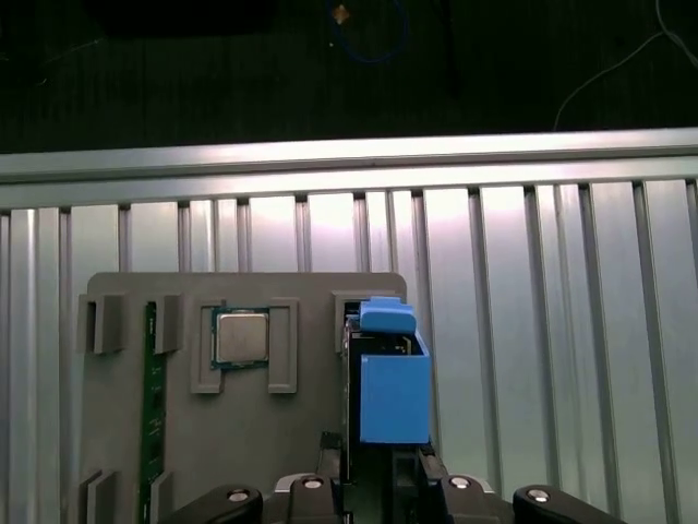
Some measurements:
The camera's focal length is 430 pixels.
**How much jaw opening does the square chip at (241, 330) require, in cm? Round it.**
3 centimetres

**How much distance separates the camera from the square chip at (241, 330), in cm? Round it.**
27 centimetres

